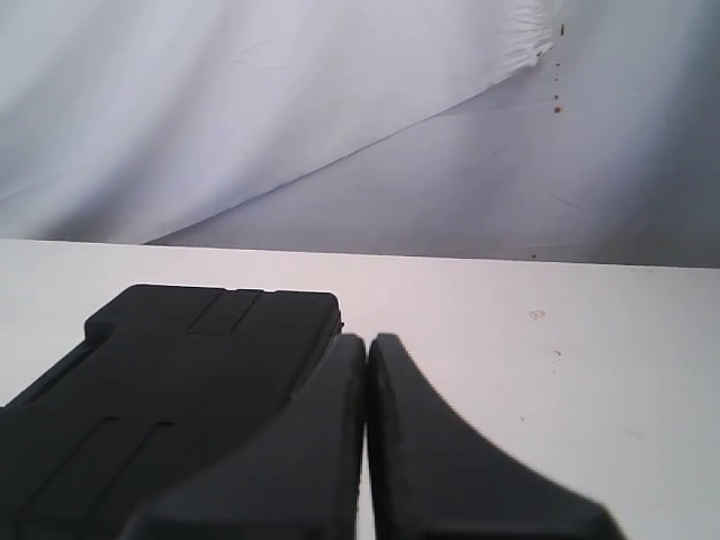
**Along the viewing direction, how far away is the spot at pixel x=286, y=145 in cm? Roughly is fine. Answer in a sentence.**
From where the picture was taken, the spot at pixel x=286, y=145 is about 92 cm away.

**So how far away from us is the spot at pixel x=351, y=344 in this picture in cm? Roughly is fine. Answer in a sentence.**
The distance between the lens and the spot at pixel x=351, y=344 is 11 cm.

**Tell me the distance from the viewpoint to the spot at pixel x=564, y=318. Answer in cm. Roughly is fine. Answer in a sentence.**
The camera is separated from the spot at pixel x=564, y=318 by 55 cm.

**What is the distance between the camera and the spot at pixel x=191, y=150 in cm? Roughly is fine. Answer in a sentence.**
The spot at pixel x=191, y=150 appears at a camera distance of 94 cm.

**farther from camera: the spot at pixel x=467, y=399 or the spot at pixel x=78, y=280? Answer in a sentence.**
Of the spot at pixel x=467, y=399 and the spot at pixel x=78, y=280, the camera is farther from the spot at pixel x=78, y=280.

